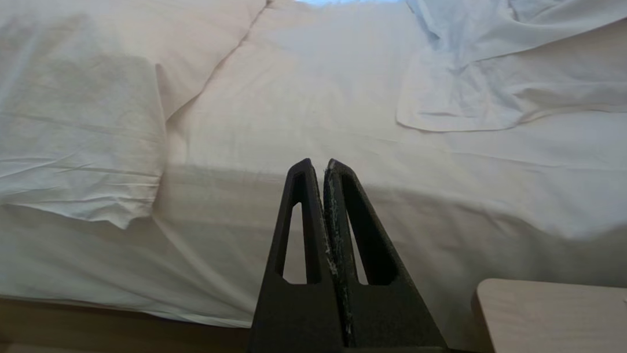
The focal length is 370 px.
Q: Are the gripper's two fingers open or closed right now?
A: Closed, or very nearly so
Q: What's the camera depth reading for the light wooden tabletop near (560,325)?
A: Looks like 0.301 meters.
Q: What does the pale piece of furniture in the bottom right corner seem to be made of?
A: Light wood or a wood-look laminate
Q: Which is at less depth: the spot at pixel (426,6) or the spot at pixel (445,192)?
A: The nearer one is the spot at pixel (445,192).
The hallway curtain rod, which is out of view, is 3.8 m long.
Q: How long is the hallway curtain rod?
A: The hallway curtain rod is 3.8 m long.
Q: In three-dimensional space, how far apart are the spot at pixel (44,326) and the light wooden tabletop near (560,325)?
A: Best guess: 0.860 meters.
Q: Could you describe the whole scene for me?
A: A black two-fingered gripper points toward a bed covered with a white sheet. A white pillow lies on the left and some loose white bedding is at the upper right. The corner of a pale, wood-like surface shows at the bottom right, and a strip of brown is visible at the lower left.
